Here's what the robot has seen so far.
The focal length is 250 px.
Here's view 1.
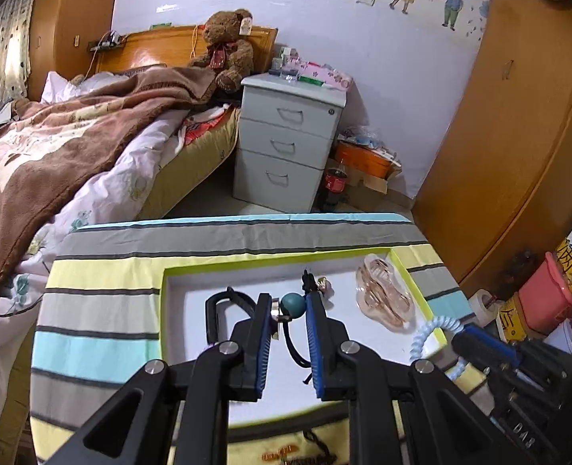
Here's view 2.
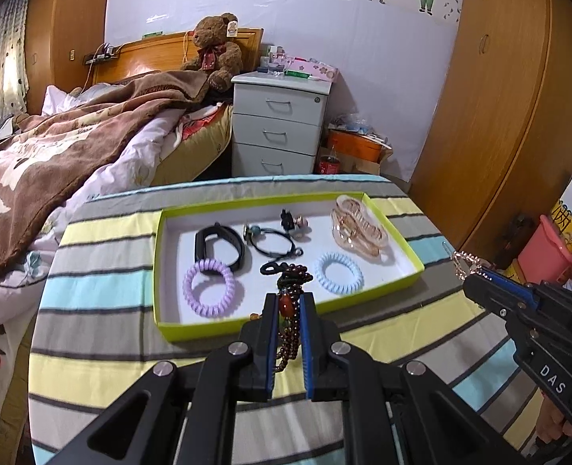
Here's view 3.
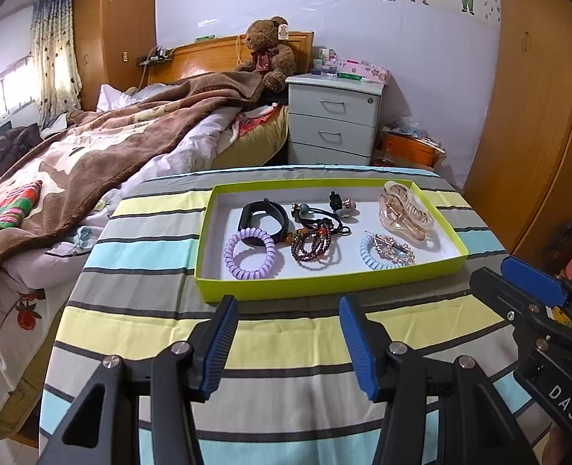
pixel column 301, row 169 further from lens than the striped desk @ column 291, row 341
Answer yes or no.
Yes.

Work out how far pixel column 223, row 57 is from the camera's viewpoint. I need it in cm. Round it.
Approx. 131 cm.

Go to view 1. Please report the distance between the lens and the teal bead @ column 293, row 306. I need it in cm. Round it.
Approx. 12 cm.

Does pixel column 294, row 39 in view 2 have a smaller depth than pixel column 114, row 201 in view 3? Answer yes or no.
No.

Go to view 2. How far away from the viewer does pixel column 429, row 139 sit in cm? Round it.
Approx. 115 cm.

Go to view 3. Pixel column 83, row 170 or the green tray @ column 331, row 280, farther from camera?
Pixel column 83, row 170.

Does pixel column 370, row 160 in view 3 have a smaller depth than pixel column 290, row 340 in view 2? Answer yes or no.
No.

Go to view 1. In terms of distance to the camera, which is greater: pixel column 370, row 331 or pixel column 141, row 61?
Pixel column 141, row 61.

